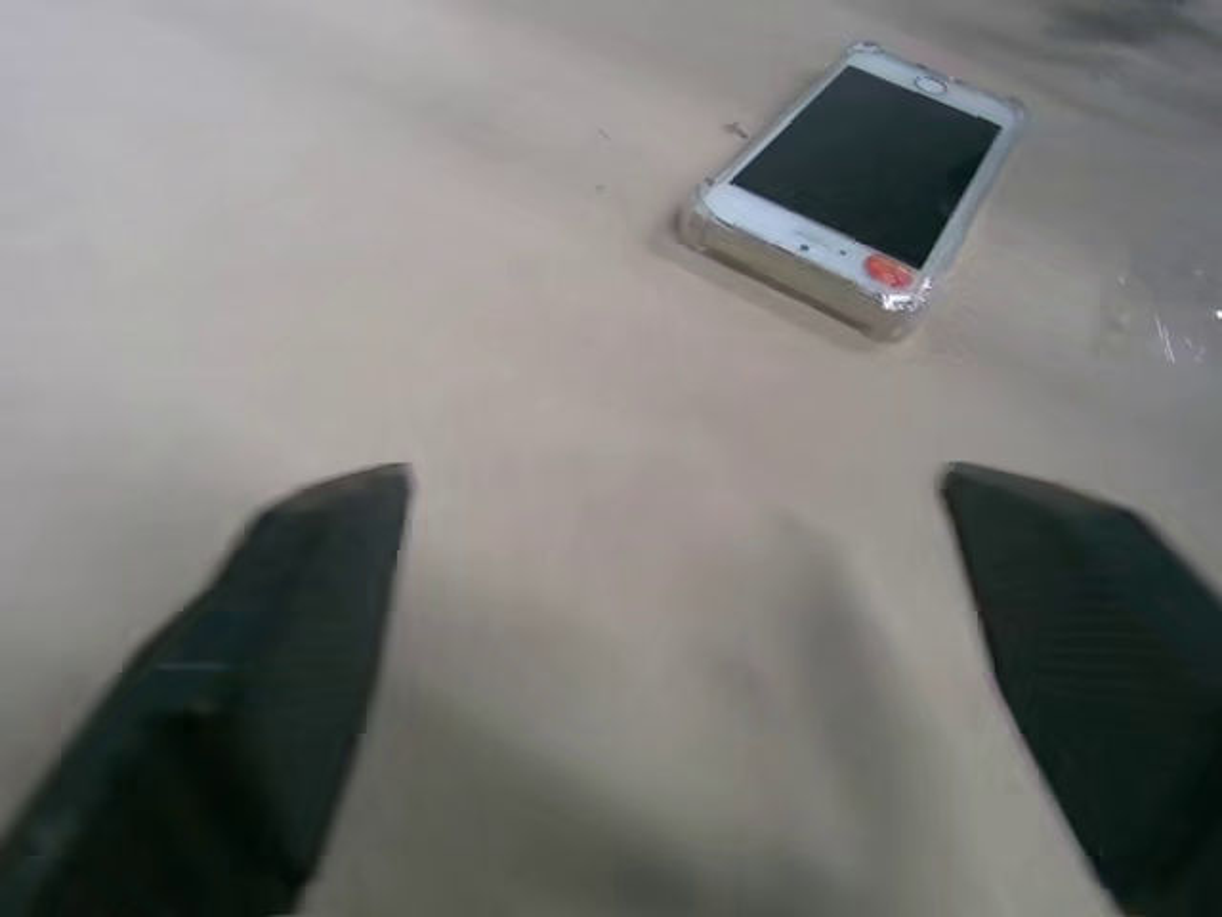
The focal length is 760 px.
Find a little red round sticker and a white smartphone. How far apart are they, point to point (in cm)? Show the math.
Little red round sticker: pixel (888, 272), depth: about 16.8 cm
White smartphone: pixel (850, 205), depth: about 18.1 cm
Offset in the image plane: about 2.0 cm
Depth offset = 18.1 - 16.8 = 1.3 cm
Straight-line distance = sqrt(offset in the image plane^2 + depth offset^2) = sqrt(2.0^2 + 1.3^2) = 2.4 cm
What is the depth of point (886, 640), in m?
0.108
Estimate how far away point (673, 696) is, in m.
0.101
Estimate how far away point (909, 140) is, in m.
0.204
